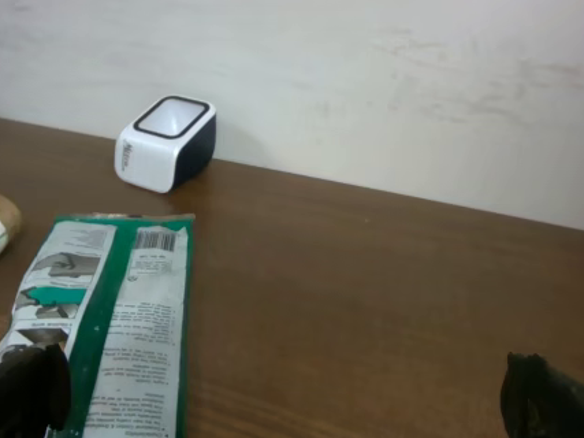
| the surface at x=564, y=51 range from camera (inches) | 19.7 |
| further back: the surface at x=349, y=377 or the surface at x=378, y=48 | surface at x=378, y=48 |
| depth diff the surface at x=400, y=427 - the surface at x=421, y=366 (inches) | -2.0 |
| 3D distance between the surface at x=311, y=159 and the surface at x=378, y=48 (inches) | 6.7 |
